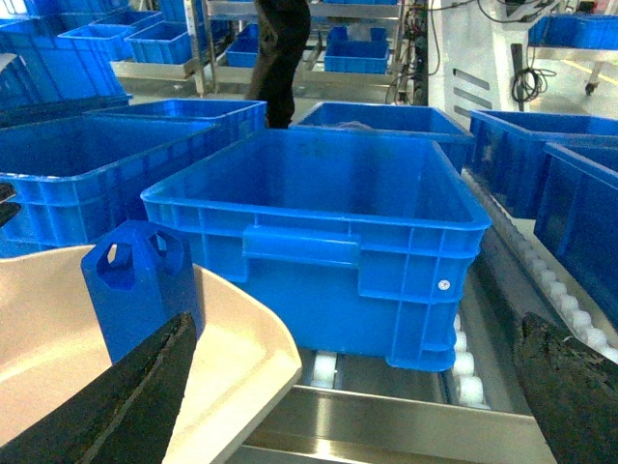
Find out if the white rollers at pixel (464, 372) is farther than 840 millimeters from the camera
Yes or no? No.
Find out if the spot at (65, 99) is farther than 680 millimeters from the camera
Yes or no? Yes.
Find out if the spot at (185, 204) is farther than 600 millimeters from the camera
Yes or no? No.
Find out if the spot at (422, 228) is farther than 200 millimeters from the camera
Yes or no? Yes.
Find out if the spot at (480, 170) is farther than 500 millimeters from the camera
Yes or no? Yes.
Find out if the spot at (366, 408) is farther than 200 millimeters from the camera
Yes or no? Yes.
